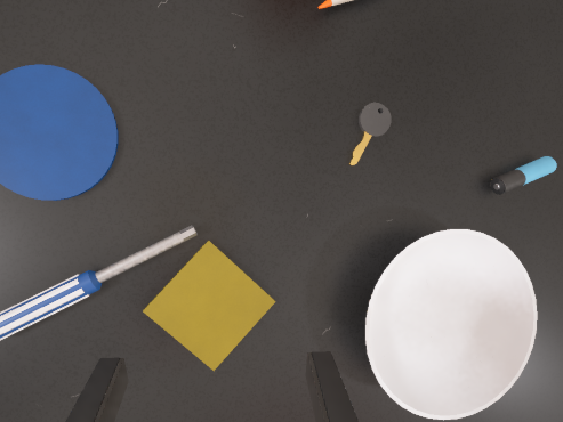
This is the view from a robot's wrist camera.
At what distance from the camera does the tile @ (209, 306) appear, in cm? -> Depth: 24.3 centimetres.
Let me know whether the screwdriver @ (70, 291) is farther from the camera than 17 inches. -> No.
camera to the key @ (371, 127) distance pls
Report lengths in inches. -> Maybe 10.9 inches.
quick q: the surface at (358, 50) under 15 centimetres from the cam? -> No.
